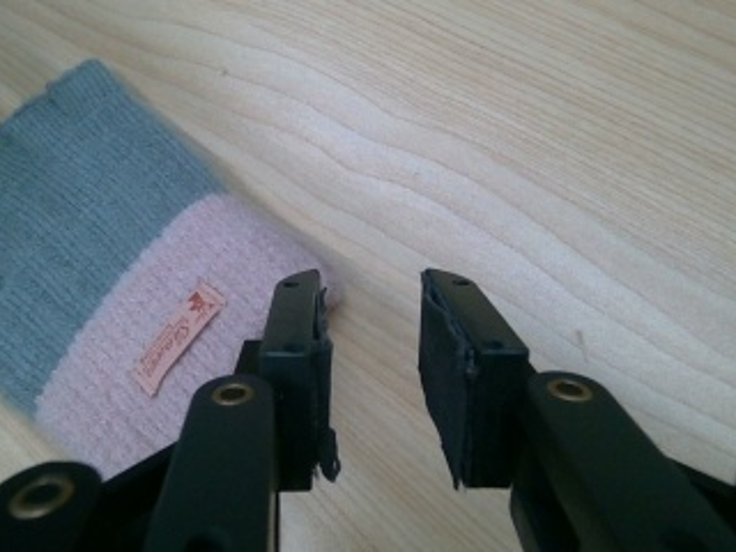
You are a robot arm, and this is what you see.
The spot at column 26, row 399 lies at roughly 14.6 centimetres from the camera.
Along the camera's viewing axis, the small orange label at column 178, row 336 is 13.0 centimetres out.
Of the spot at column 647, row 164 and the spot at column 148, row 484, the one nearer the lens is the spot at column 148, row 484.
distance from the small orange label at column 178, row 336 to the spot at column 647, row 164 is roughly 16.3 centimetres
